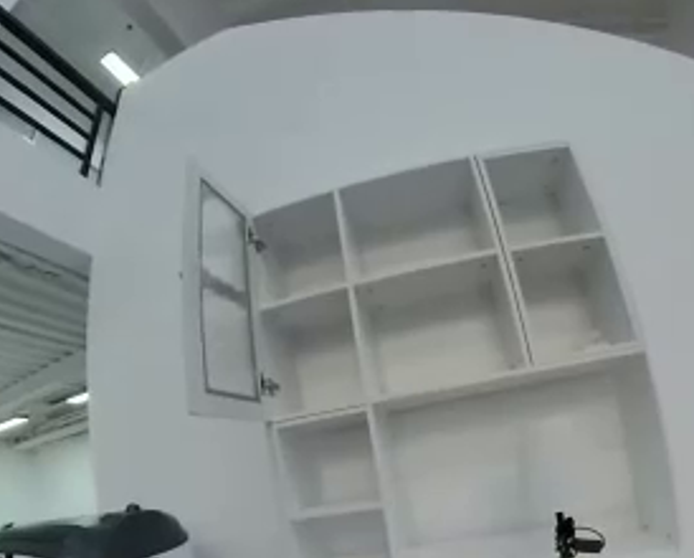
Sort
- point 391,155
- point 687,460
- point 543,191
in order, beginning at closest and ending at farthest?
point 687,460
point 543,191
point 391,155

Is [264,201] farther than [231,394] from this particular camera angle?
Yes

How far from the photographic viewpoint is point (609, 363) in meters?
0.90

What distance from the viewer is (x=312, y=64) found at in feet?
6.58

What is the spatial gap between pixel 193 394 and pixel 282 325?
1.745 feet

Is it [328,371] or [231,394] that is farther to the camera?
[328,371]

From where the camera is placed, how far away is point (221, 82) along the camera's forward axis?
7.301 ft

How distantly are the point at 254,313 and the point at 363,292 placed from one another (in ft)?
1.06

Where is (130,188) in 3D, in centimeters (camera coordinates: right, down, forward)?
(-119.8, -55.6, 213.9)

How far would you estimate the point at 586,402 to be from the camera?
3.272 feet

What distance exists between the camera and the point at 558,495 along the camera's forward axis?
91.1 cm

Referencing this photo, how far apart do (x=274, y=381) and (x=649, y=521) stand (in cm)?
118.9

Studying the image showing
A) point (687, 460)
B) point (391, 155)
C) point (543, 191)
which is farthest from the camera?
point (391, 155)

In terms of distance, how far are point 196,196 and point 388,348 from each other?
2.360 feet

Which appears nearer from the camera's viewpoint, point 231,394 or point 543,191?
point 231,394

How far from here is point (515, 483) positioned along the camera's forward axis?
96.5 cm

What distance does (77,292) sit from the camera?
8.357ft

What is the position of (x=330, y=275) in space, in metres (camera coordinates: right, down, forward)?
(-0.059, -0.015, 1.411)

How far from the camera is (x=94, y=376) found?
1715mm

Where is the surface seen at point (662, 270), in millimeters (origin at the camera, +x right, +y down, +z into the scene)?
(1056, -107, 1103)

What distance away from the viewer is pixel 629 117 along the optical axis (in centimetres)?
137.9

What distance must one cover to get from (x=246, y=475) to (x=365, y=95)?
1.68 meters

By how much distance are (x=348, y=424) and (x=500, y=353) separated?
0.53m
